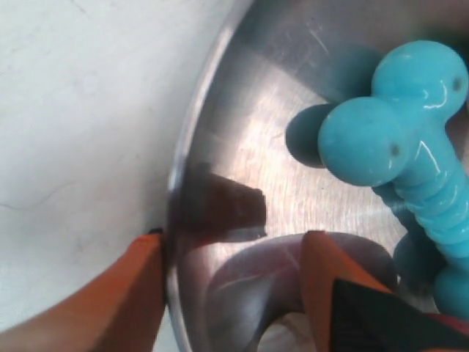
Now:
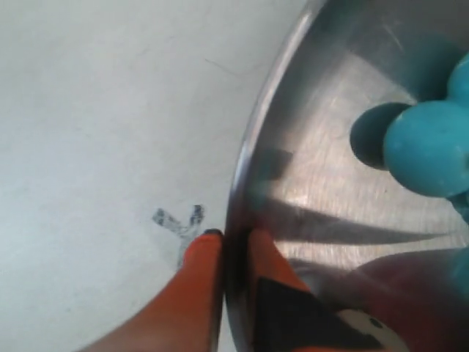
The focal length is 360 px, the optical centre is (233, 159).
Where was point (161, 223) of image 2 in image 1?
out of view
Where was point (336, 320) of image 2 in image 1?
on the gripper
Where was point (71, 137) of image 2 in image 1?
out of view
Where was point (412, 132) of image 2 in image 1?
moved
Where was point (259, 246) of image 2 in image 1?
on the gripper
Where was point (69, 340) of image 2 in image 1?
out of view
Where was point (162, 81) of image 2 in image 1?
out of view
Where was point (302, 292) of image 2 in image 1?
on the gripper
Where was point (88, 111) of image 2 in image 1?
out of view
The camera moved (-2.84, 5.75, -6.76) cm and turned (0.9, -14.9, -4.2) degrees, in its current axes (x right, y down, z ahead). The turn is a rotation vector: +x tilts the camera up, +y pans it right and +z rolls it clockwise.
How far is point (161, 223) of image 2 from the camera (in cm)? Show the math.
Same point in image 1: out of view, so can't triangulate
Estimated depth ≈ 20.0 cm
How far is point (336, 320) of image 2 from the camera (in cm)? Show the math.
Same point in image 1: it moves with the camera, so can't triangulate
Estimated depth ≈ 7.0 cm
